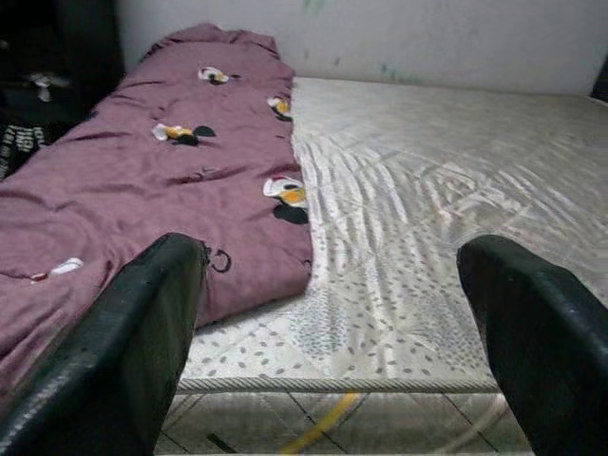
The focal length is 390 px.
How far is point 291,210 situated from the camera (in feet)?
1.91

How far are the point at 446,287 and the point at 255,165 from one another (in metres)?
0.38

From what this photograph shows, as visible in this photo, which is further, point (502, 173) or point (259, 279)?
point (502, 173)

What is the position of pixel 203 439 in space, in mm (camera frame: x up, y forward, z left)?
(-195, 349, 91)

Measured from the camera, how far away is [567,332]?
63 millimetres

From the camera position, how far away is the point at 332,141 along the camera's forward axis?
906mm

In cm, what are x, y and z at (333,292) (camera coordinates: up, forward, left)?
(-8.3, 46.8, -3.5)

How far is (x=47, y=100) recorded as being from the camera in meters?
1.13

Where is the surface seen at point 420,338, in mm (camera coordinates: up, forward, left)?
(-123, 414, -124)

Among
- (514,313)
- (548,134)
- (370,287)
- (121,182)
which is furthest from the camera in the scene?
(548,134)

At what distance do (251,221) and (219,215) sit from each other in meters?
0.05

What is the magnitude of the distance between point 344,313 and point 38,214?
1.383 feet

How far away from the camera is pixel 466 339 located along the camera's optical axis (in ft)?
1.37

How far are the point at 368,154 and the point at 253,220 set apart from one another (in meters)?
0.41

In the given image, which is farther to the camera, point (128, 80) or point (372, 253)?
point (128, 80)

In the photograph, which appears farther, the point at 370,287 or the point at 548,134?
the point at 548,134

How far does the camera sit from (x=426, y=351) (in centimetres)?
40.2

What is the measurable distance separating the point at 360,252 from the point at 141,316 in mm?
488

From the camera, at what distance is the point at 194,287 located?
9.2 cm

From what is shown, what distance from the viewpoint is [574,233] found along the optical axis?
63.3cm

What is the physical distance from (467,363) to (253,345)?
21.9 cm

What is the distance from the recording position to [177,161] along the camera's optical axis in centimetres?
69.0

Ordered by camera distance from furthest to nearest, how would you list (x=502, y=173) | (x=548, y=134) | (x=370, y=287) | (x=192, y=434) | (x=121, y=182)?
(x=548, y=134), (x=502, y=173), (x=121, y=182), (x=370, y=287), (x=192, y=434)
